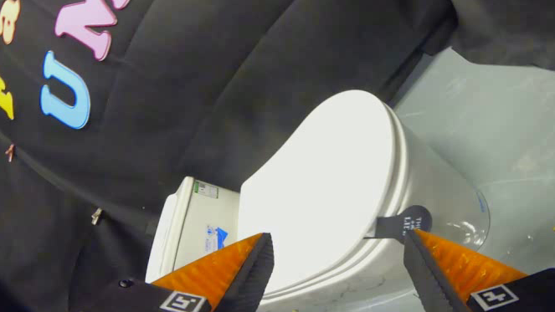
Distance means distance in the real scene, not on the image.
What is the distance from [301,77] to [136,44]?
56.2 centimetres

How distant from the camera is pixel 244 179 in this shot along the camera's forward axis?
1130 mm

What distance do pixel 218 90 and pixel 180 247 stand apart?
0.56 meters

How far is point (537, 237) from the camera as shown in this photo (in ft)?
1.19

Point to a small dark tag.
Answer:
(405,222)

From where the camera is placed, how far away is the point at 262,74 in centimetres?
80.6

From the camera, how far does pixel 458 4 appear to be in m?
0.61

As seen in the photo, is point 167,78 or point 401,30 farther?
point 167,78

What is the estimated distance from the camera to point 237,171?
1.10 metres

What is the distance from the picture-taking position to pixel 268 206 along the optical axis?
1.690ft

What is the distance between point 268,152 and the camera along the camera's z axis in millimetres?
1030

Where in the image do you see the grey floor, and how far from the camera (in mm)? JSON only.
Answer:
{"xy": [550, 145], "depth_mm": 386}

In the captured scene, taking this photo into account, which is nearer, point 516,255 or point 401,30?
point 516,255

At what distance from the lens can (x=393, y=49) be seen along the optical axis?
75.5 centimetres

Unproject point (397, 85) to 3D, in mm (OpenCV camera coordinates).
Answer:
(421, -285, 876)

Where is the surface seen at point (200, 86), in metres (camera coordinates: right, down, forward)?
(-0.255, -0.243, 0.832)

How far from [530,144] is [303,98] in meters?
0.69

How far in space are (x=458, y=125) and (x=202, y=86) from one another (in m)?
0.79

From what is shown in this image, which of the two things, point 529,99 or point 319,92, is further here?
point 319,92
